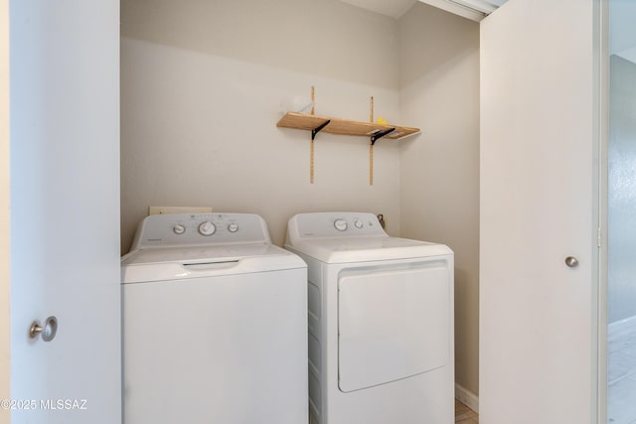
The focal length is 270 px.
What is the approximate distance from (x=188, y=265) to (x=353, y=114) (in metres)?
1.56

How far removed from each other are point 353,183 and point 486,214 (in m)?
0.93

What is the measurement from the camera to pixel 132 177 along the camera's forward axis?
4.95 feet

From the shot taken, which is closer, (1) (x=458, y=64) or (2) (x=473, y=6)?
(2) (x=473, y=6)

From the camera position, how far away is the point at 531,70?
45.4 inches

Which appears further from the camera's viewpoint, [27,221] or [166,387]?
[166,387]

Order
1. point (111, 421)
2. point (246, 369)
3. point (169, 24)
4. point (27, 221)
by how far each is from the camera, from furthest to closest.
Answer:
1. point (169, 24)
2. point (246, 369)
3. point (111, 421)
4. point (27, 221)

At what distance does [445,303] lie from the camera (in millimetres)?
1326

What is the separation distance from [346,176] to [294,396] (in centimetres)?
140

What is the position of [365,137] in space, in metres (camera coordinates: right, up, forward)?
(0.36, 0.57, 2.09)

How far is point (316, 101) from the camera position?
192 cm

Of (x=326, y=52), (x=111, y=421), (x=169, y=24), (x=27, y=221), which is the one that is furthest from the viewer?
(x=326, y=52)

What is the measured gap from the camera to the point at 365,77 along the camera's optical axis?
2.08 m

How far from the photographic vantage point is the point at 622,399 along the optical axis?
1007 millimetres

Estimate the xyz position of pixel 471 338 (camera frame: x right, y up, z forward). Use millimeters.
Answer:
(887, -729, 1586)

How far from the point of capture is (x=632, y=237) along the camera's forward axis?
987 mm

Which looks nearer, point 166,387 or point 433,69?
point 166,387

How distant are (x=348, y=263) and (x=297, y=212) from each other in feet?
2.60

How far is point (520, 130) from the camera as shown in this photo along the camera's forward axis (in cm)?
120

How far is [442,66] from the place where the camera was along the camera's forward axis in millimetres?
1774

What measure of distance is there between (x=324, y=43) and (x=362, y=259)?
5.27 feet

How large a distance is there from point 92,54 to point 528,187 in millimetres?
1582

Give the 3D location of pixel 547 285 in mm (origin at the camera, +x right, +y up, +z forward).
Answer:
(935, -300, 1121)
